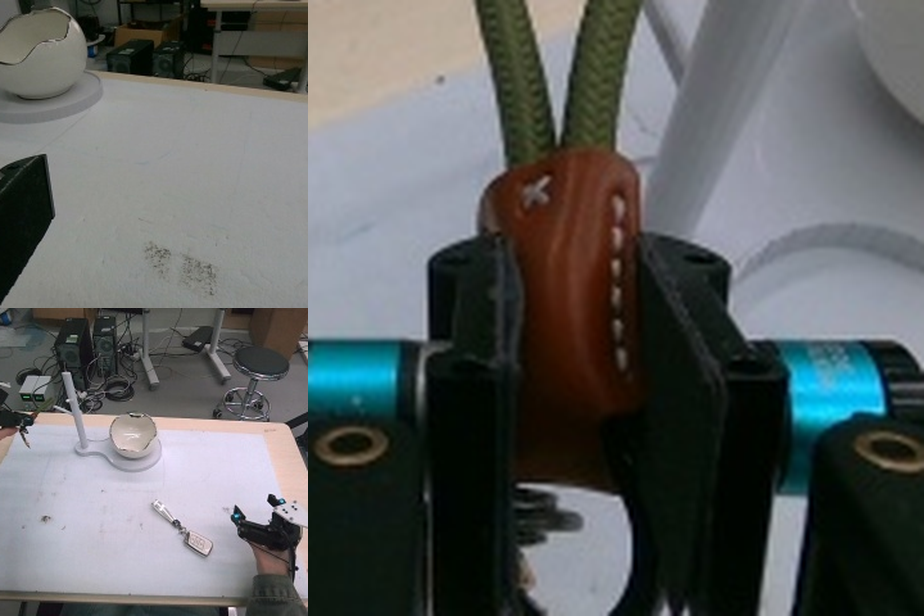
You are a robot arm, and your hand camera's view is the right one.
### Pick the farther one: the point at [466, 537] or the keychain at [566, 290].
The keychain at [566, 290].

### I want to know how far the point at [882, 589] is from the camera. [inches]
Around 2.5 inches.

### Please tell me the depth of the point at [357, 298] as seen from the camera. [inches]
Around 11.1 inches.

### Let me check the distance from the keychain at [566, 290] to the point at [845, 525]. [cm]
Around 4.3 centimetres.

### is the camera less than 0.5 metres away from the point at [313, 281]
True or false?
True.

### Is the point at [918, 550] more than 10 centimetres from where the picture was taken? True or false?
False.

